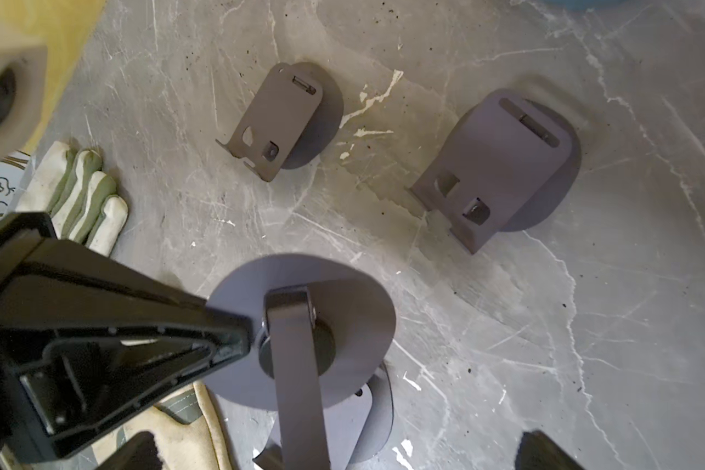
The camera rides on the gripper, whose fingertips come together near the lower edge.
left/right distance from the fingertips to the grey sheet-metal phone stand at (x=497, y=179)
100mm to the right
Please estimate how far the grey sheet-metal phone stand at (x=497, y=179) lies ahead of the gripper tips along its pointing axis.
roughly 157mm
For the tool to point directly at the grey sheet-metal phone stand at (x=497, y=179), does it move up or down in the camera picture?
up
